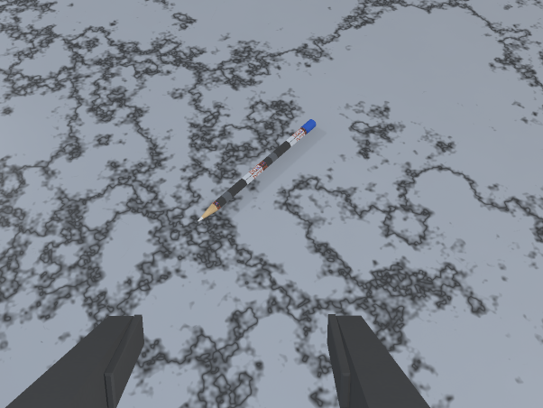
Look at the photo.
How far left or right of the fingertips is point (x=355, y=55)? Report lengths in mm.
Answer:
right by 89 millimetres
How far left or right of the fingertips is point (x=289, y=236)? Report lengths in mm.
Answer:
right by 23 millimetres
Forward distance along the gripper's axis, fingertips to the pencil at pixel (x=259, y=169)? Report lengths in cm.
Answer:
24.3 centimetres
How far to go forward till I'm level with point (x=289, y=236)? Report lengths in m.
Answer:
0.203 metres
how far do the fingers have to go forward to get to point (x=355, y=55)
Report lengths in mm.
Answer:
367 millimetres
